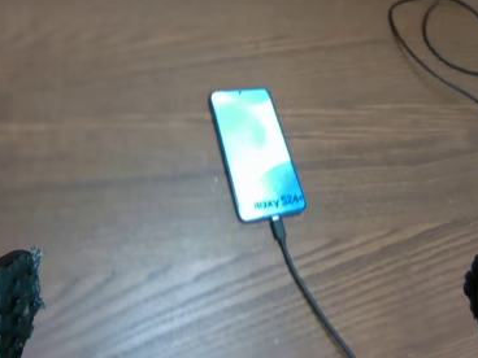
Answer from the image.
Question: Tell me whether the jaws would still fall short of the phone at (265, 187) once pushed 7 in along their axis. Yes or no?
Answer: yes

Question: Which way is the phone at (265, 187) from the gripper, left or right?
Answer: right

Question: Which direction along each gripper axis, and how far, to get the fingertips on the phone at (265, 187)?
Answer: right: 1.0 in / down: 7.2 in / forward: 11.9 in

